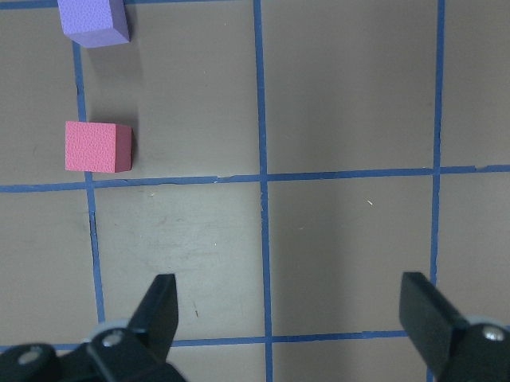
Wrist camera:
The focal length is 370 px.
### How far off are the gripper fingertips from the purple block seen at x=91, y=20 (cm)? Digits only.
41.0

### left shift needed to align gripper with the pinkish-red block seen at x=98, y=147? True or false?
true

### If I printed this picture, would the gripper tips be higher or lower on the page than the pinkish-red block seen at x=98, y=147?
lower

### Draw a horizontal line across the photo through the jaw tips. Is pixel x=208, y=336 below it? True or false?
true

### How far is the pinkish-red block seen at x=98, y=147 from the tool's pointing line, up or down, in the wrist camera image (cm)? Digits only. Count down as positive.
-2.9

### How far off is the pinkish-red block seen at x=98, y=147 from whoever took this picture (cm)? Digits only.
44.8

